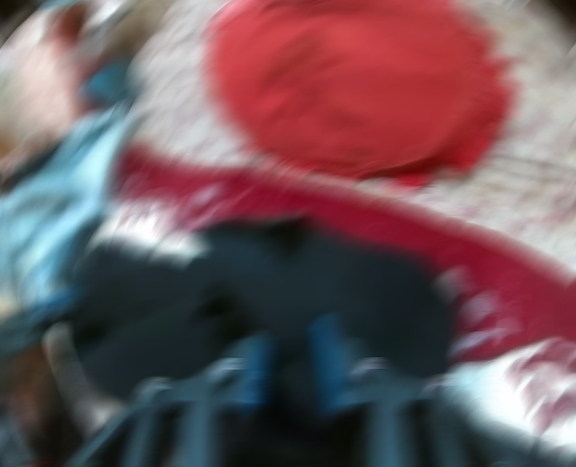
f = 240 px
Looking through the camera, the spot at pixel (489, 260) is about 13.2 centimetres away.
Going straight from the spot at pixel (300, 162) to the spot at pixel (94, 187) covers 39.7 centimetres.
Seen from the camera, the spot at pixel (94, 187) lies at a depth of 35.1 centimetres.
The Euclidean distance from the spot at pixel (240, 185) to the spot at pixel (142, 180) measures 26.7 centimetres.
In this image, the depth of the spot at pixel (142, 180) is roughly 38.9 centimetres.
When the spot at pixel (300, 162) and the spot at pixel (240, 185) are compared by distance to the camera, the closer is the spot at pixel (240, 185).
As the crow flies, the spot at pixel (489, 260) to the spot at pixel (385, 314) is 10.3 centimetres.
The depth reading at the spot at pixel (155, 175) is 37.9 centimetres.
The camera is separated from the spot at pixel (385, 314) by 11.8 centimetres.
